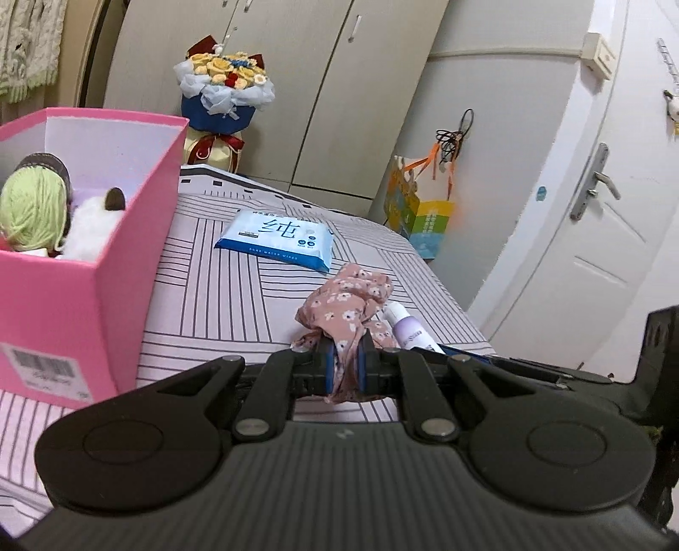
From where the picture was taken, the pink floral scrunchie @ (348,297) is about one hundred forty-four millimetres away.
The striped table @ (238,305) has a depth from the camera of two hundred sixty-two millimetres.
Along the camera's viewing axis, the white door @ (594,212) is six hundred fifty-nine millimetres out.
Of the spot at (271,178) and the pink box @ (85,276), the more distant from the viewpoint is the spot at (271,178).
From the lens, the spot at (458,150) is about eight hundred thirty-eight millimetres away.
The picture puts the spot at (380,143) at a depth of one thousand one hundred twenty-five millimetres.
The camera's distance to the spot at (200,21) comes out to six hundred seventy-five millimetres.
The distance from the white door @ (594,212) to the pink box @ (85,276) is nine hundred seventy-nine millimetres.
